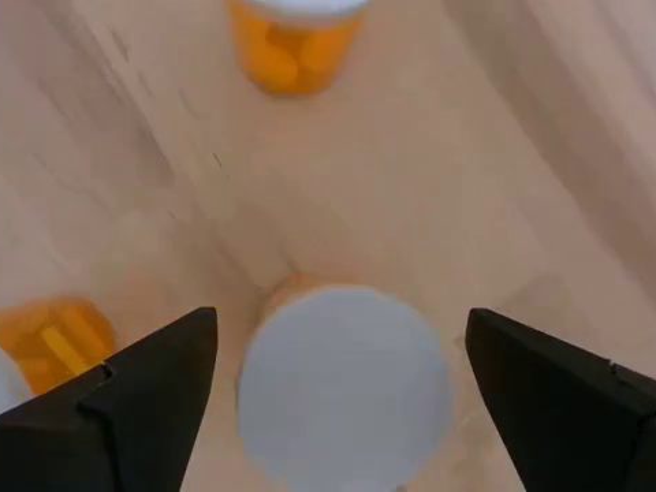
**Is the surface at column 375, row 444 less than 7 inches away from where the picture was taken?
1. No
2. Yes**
2

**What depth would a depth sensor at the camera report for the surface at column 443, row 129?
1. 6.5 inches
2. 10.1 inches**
1

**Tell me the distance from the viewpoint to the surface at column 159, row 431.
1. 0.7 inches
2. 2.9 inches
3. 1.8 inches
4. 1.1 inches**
2

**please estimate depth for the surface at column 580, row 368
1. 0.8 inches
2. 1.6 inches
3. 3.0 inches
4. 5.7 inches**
3

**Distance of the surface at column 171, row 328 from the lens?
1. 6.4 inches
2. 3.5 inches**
2

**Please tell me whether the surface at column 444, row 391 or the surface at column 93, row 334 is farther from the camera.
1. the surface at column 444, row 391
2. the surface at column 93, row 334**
2

